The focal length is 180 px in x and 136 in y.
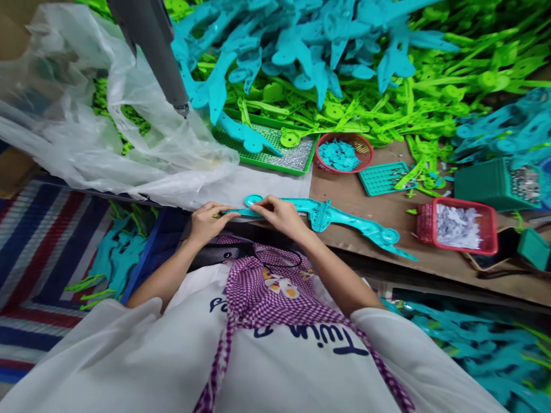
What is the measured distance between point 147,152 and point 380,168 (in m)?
0.52

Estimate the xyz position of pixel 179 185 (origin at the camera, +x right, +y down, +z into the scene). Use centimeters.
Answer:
(-16.4, -4.8, 29.1)

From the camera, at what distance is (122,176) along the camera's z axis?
278mm

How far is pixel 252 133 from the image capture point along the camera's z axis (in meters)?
0.39

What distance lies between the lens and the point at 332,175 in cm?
47.5

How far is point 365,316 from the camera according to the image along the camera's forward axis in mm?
300

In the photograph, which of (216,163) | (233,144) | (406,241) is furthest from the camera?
(406,241)

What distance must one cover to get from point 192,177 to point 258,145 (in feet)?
0.57

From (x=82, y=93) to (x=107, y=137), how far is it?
0.374 ft

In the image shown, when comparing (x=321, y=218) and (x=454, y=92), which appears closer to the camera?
(x=321, y=218)

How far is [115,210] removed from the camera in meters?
0.88

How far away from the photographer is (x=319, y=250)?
0.34 m

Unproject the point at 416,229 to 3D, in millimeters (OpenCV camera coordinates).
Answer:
(333, 74, 499)

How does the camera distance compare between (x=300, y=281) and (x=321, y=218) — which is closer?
(x=321, y=218)

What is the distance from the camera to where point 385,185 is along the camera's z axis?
491 millimetres

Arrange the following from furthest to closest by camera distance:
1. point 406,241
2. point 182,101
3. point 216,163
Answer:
point 406,241, point 216,163, point 182,101

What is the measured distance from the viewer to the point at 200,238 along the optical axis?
1.141 feet

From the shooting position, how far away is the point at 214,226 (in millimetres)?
355

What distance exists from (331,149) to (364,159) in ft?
0.29

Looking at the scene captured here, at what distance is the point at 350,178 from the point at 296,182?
0.14 meters

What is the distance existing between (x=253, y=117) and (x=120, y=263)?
40.83 inches

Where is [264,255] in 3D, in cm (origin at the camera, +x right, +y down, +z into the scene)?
(-3.3, 17.0, 48.1)

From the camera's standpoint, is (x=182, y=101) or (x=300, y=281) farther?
(x=300, y=281)
